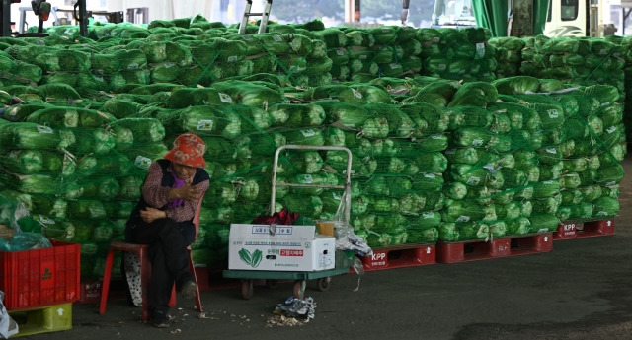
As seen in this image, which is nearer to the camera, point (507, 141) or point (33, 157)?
point (33, 157)

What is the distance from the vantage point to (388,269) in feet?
30.6

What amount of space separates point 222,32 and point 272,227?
664 cm

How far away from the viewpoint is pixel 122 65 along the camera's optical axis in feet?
38.3

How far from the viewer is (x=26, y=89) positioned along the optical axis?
10.1 meters

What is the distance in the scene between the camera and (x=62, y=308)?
702cm

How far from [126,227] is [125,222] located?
1.51 ft

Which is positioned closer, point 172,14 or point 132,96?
point 132,96

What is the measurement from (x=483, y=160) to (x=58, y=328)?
412cm

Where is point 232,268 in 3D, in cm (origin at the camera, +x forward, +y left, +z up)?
(790, 59, -70)

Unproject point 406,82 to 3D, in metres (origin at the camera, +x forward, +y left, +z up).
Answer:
(11.32, -0.92, 0.89)

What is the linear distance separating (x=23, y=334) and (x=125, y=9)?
2537 cm

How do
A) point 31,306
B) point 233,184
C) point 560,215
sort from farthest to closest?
point 560,215 > point 233,184 > point 31,306

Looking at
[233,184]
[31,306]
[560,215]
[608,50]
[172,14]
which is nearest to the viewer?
[31,306]

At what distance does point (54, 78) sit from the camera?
11.4 m

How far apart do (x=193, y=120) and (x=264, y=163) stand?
0.69 meters

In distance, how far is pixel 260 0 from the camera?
3212 cm

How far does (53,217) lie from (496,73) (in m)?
11.7

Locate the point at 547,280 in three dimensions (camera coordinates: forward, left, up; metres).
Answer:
(8.95, -1.85, -0.89)

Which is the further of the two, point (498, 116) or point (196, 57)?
point (196, 57)

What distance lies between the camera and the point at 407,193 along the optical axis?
30.1 ft

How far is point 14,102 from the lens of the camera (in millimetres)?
9000

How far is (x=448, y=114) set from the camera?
9.40 meters
